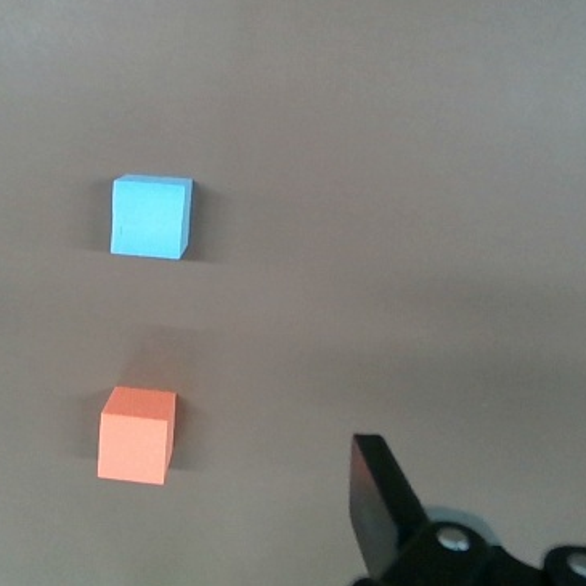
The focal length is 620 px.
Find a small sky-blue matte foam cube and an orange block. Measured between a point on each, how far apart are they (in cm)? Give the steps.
Small sky-blue matte foam cube: pixel (150, 204), depth ≈ 51.0 cm
Orange block: pixel (138, 416), depth ≈ 55.2 cm
Offset across the image ≈ 18.8 cm
Depth offset = 55.2 − 51.0 = 4.2 cm
Total distance = √(offset across the image² + depth offset²) = √(18.8² + 4.2²) = 19.3 cm
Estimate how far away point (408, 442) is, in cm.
60.0
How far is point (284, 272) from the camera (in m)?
0.577
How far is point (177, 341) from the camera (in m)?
0.595
